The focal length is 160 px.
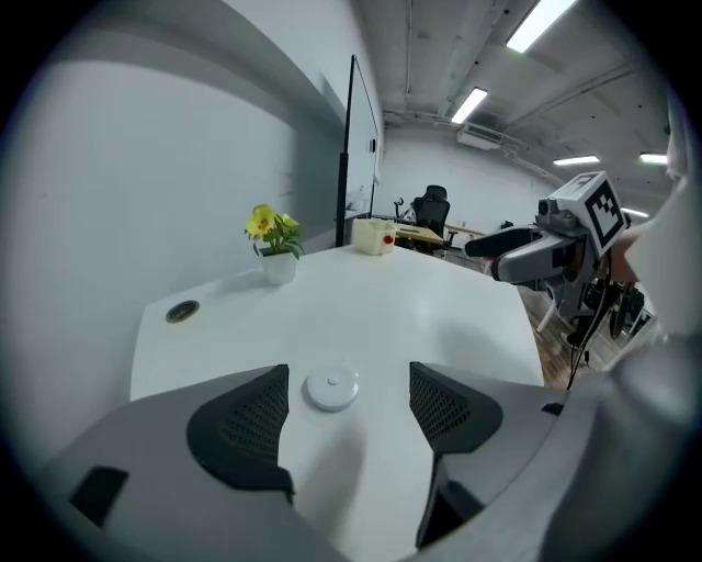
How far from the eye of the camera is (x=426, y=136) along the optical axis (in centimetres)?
343.6

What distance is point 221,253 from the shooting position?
1.626 feet

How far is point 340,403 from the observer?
135mm

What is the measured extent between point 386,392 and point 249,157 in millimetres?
815

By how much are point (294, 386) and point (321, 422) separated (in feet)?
0.153

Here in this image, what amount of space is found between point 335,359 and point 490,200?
5583 mm

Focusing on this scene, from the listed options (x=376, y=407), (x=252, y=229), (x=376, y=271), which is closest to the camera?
(x=376, y=407)

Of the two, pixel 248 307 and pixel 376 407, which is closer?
pixel 376 407

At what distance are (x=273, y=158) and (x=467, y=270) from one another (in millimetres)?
936

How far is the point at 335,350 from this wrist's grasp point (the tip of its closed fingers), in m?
0.100

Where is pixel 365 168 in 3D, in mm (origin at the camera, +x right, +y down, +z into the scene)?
(116, -876, 1116)

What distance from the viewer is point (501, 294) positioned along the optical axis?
0.355 meters

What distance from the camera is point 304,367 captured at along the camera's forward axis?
0.572 feet

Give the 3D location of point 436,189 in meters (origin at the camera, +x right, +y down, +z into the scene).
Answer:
(1.196, -1.307, 1.983)

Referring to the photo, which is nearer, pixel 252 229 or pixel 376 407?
pixel 376 407

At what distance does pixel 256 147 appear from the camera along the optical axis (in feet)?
1.639

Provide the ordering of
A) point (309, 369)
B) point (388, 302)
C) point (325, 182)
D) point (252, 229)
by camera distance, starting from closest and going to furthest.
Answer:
point (309, 369) → point (252, 229) → point (388, 302) → point (325, 182)

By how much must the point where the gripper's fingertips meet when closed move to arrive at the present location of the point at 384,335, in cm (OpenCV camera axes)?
(4.1, 2.4, 12.0)

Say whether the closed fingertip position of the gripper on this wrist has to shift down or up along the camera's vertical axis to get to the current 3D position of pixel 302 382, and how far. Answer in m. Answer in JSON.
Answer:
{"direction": "down", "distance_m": 0.054}

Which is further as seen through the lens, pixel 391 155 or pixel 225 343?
pixel 391 155

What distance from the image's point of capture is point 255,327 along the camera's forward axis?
0.722 feet

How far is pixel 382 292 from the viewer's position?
0.338m

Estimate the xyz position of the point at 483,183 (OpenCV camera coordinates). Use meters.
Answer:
(3.613, -2.692, 3.378)

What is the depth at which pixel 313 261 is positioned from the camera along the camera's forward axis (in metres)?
0.460

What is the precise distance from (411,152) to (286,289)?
5.284m

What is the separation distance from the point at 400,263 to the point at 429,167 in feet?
16.008

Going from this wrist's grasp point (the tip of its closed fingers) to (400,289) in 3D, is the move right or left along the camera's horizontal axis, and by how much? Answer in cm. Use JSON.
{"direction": "right", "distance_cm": 10.3}
